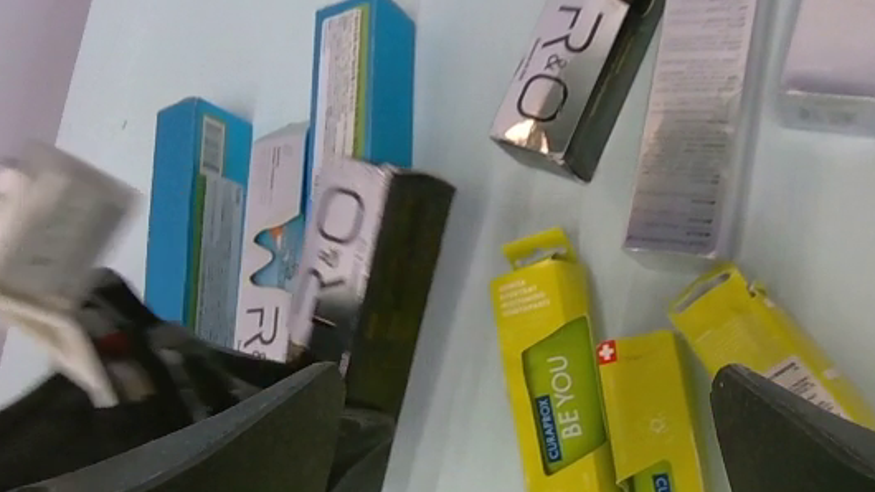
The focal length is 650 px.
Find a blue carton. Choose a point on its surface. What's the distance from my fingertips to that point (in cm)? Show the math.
Where the fingertips would meet: at (525, 378), depth ≈ 14.9 cm
Blue carton: at (364, 35), depth ≈ 38.5 cm
Forward = object depth − fingertip depth = 38.5 − 14.9 = 23.6 cm
Right of the fingertips ≈ -9.9 cm
Down from the fingertips ≈ -17.8 cm
Straight-line distance = √(forward² + right² + down²) = √(23.6² + (-9.9)² + (-17.8)²) = 31.2 cm
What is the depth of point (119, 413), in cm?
20.9
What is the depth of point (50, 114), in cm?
62.6
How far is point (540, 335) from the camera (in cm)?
31.3
